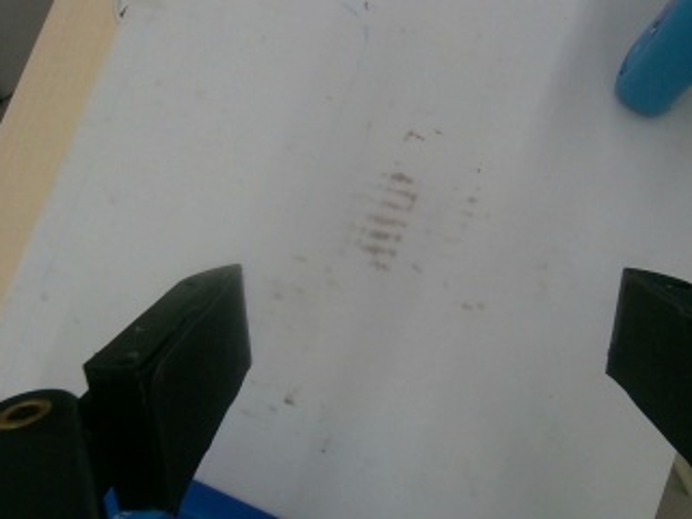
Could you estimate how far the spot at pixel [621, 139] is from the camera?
The camera is 32.1 centimeters from the spot at pixel [621, 139].
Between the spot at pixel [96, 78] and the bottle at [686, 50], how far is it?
Approximately 43.2 centimeters.
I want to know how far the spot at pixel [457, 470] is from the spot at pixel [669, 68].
About 29.2 centimeters.
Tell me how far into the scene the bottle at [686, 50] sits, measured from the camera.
Its depth is about 25.0 centimeters.
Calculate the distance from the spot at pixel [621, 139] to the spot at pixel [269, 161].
Looks like 26.1 centimeters.
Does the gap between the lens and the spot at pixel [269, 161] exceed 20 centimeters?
yes
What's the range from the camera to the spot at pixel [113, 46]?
Approximately 40.6 centimeters.
